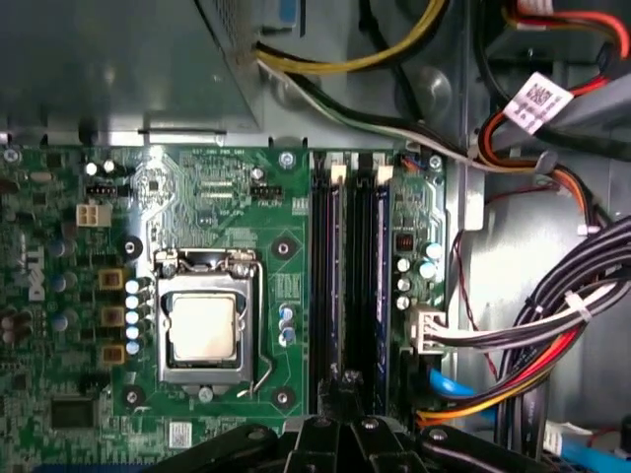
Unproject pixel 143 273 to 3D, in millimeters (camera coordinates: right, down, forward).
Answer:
(-84, 15, 191)

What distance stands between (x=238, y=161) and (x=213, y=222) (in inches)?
1.27

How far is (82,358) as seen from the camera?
193 mm

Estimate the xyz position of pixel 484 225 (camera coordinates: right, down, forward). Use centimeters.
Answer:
(9.1, -0.9, 20.9)

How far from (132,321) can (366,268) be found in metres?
0.114

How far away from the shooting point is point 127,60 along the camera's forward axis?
0.361 ft

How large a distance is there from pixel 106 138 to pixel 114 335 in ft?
0.324

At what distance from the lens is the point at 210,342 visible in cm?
18.9

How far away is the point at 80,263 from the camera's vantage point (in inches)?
7.49

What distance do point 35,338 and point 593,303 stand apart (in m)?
0.246

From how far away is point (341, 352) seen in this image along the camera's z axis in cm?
18.8

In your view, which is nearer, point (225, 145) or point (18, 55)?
point (18, 55)

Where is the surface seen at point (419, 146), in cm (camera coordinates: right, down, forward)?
(5.1, -4.7, 19.0)

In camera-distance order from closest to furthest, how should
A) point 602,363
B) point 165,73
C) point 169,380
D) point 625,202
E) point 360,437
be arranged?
point 360,437
point 165,73
point 625,202
point 169,380
point 602,363

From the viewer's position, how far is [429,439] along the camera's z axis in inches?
3.75

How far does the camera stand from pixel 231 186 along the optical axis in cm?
19.1

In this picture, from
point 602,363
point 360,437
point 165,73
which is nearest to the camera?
point 360,437

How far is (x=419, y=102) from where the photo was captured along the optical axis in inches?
7.96

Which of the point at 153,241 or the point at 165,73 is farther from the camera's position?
the point at 153,241

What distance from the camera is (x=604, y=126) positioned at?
0.397 ft

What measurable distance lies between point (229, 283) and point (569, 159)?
0.548ft

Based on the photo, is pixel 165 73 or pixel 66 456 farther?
pixel 66 456

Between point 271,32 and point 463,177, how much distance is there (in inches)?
4.87
